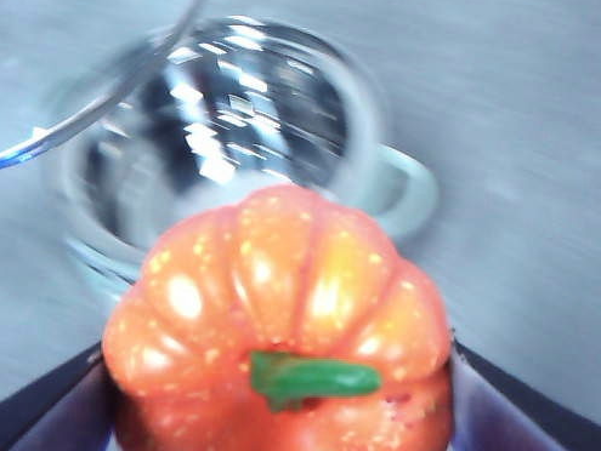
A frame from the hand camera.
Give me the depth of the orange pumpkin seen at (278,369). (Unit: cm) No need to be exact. 11
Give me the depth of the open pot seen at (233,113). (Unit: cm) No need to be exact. 49
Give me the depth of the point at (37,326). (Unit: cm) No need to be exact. 46
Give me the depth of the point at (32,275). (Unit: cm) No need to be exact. 49
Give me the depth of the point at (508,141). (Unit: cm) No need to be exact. 53
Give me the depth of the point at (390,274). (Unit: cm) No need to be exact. 12
